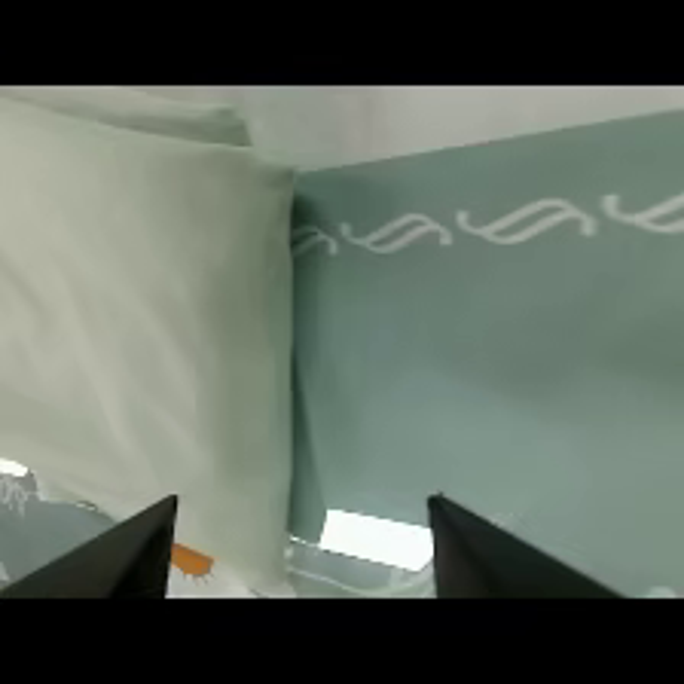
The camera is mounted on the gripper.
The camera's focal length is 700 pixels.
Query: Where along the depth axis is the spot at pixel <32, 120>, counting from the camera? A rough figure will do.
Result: 266 millimetres.
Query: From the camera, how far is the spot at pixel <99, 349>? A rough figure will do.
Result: 293 millimetres.
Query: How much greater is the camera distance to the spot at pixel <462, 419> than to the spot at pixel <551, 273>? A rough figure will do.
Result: 30 millimetres.
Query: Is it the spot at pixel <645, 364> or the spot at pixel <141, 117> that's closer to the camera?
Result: The spot at pixel <645, 364>.
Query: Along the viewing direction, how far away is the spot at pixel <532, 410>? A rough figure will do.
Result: 188 millimetres.
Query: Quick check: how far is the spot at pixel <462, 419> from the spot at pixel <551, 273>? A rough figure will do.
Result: 51 millimetres.
